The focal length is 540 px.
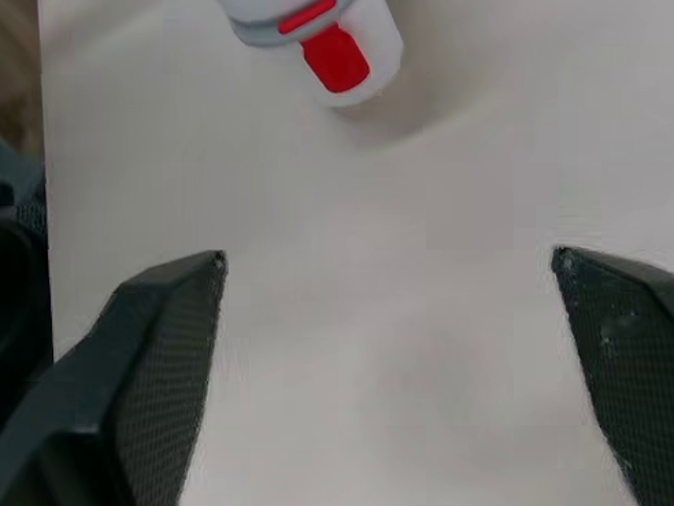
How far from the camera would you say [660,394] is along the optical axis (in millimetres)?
69

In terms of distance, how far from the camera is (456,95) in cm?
21.6

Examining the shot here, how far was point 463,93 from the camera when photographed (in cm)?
21.5

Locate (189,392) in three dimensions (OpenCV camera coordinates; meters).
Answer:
(-0.022, 0.020, 0.080)

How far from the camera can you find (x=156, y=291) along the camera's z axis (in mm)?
72

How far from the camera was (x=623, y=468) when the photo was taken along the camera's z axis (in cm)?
8.0

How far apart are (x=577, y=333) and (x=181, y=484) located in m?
0.069

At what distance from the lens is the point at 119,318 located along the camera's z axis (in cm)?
6.8

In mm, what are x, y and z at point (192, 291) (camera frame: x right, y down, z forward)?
(-21, 6, 80)

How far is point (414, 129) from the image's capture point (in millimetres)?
218

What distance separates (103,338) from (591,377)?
7.5 centimetres

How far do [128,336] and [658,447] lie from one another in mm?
69

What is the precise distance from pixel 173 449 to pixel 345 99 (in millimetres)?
158

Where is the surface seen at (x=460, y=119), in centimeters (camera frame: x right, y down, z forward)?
(5.0, -5.3, 21.2)

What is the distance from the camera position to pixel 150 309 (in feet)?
0.225

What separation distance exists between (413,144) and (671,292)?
0.154m

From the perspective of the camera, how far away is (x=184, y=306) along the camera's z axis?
0.251 ft
